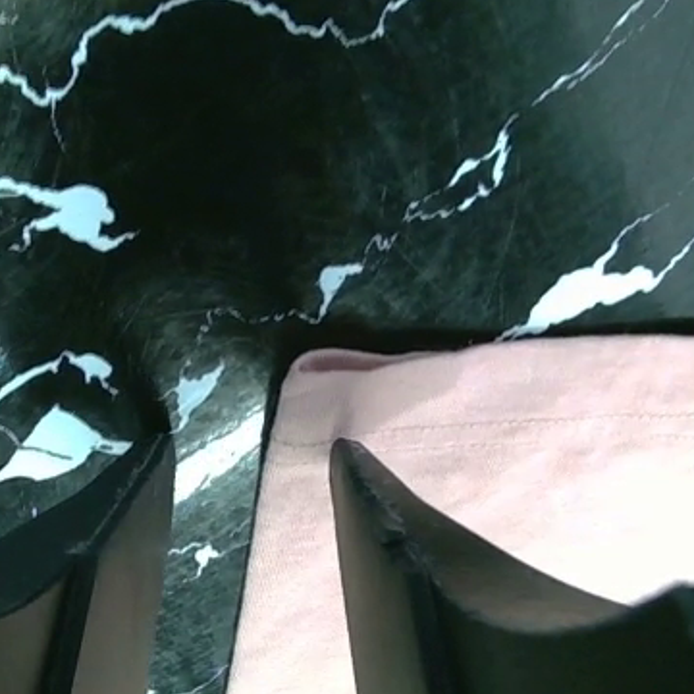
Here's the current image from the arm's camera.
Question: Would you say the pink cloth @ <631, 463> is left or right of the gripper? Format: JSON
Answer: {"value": "right"}

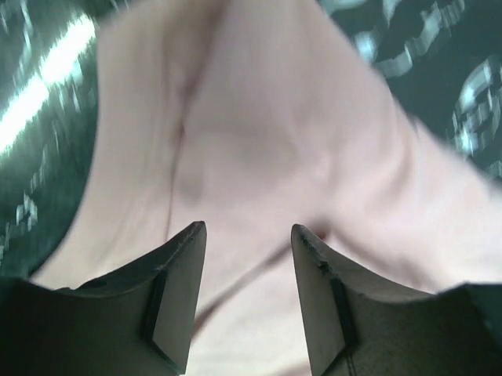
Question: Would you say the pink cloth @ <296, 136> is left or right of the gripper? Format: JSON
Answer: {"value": "right"}

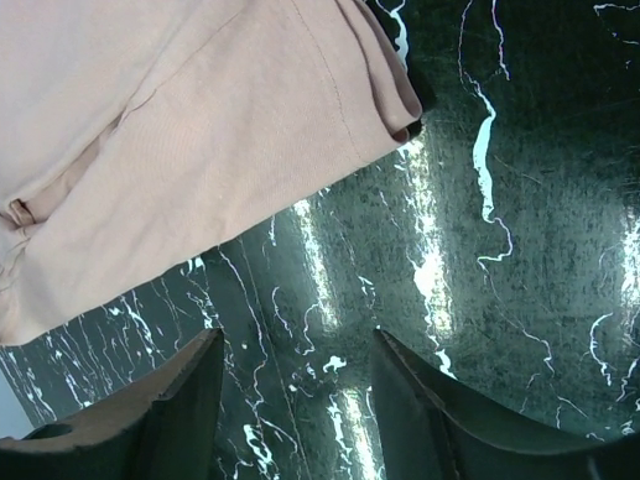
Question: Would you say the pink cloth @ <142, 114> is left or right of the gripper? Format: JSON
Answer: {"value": "left"}

